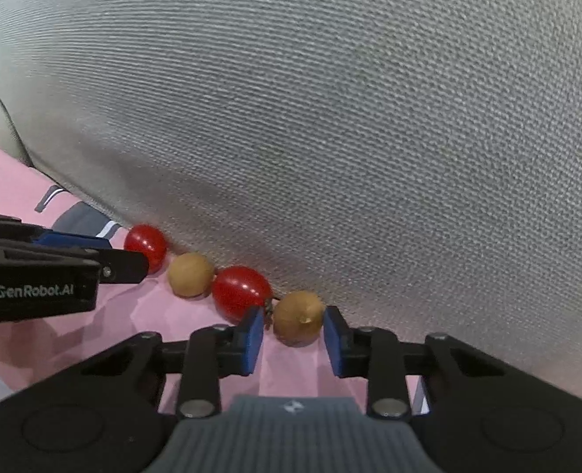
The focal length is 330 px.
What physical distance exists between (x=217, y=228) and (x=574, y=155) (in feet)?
0.53

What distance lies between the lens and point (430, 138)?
100 millimetres

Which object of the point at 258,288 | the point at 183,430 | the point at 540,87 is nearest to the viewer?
the point at 183,430

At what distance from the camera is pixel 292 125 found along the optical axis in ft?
0.39

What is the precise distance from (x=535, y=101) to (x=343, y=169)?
75mm

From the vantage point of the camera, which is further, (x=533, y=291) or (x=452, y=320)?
(x=452, y=320)

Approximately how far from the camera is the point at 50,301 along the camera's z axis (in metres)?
0.09

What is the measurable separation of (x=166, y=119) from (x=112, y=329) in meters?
0.12

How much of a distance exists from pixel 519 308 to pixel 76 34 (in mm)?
278

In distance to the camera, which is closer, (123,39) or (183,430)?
(183,430)

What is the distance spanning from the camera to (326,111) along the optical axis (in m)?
0.11

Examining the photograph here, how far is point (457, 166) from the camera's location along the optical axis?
10.1 centimetres

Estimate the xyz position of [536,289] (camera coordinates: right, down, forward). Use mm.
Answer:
(102, 22, 107)

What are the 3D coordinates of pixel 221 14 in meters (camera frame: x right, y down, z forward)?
(-0.028, -0.087, 0.106)

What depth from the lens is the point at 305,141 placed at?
4.75 inches

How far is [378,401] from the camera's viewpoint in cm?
6.0

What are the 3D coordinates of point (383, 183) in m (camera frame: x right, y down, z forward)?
(0.034, -0.019, 0.116)

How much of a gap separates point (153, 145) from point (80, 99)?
2.90 inches

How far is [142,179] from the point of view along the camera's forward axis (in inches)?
6.77

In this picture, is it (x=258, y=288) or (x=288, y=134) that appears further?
(x=258, y=288)

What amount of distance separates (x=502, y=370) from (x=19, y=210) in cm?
30.3

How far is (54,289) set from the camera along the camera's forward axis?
91 millimetres

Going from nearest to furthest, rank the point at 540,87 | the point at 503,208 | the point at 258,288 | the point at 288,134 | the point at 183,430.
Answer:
the point at 183,430 → the point at 540,87 → the point at 503,208 → the point at 288,134 → the point at 258,288
